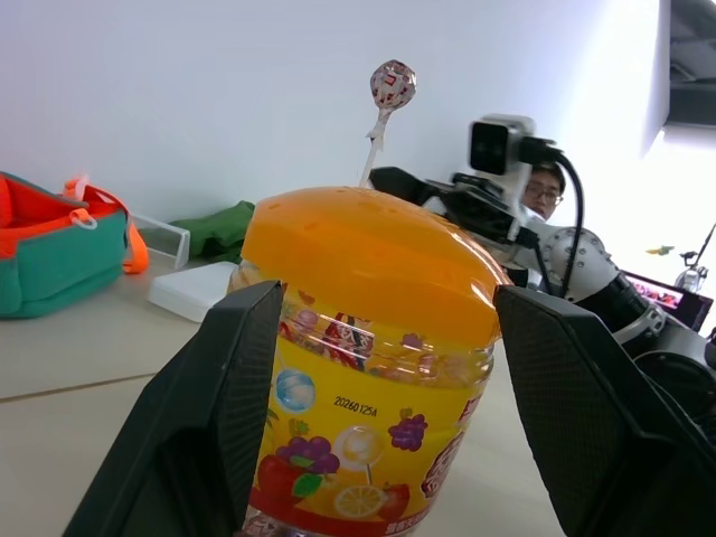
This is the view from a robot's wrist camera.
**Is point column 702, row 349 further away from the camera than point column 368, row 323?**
yes

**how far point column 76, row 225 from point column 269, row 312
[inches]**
16.6 in

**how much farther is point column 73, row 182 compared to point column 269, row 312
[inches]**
16.1 in

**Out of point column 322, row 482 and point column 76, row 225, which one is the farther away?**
point column 76, row 225

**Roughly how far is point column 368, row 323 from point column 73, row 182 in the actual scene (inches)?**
19.8 in

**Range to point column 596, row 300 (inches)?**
14.5 in

